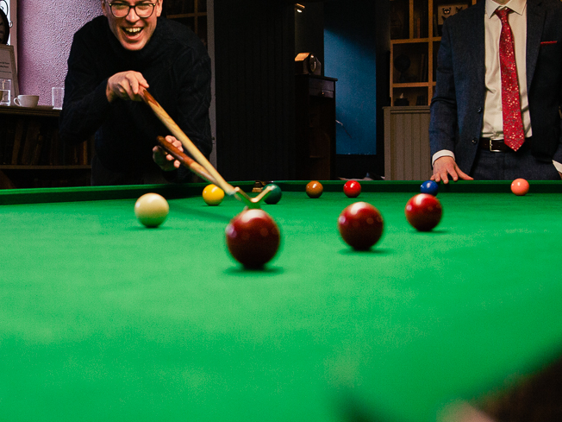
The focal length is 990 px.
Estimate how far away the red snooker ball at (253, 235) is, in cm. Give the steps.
Edge pixels: (253, 208), (253, 269)
True span ≈ 7.3 cm
Apparent span = 269 − 208 = 61 px
Distance from the camera = focal length × true span ÷ apparent span = 990 × 7.3 ÷ 61 = 118.5 cm
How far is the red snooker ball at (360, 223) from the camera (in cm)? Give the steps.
Edge pixels: (360, 201), (360, 250)
True span ≈ 7.0 cm
Apparent span = 250 − 201 = 49 px
Distance from the camera = focal length × true span ÷ apparent span = 990 × 7.0 ÷ 49 = 141.4 cm
